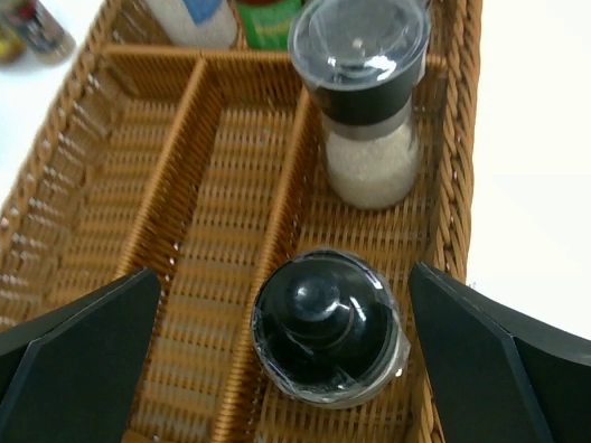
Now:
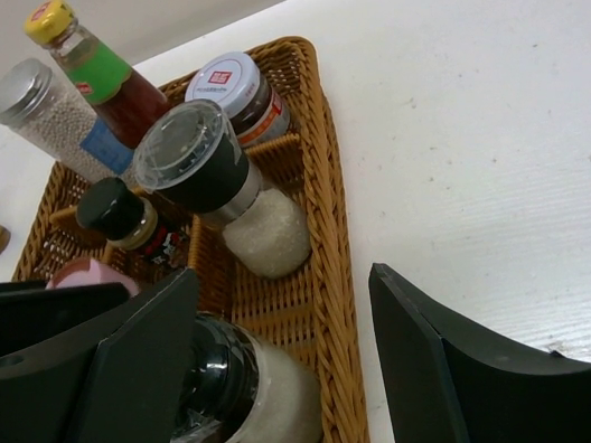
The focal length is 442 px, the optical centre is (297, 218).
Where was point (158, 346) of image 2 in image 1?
on the gripper
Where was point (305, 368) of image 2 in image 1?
hidden
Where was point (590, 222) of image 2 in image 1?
out of view
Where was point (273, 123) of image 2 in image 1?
hidden
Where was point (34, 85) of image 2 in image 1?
out of view
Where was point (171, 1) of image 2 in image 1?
out of view
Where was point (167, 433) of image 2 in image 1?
on the gripper
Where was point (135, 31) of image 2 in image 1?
out of view
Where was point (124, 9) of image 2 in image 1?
out of view
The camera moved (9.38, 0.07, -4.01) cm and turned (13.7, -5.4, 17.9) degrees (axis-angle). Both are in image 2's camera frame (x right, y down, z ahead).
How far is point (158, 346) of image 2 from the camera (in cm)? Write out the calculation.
Match in image 1: it moves with the camera, so can't triangulate
Depth by eye ≈ 10.8 cm
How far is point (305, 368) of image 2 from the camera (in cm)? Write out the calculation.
Match in image 1: hidden, so can't triangulate
Depth by eye ≈ 25.5 cm
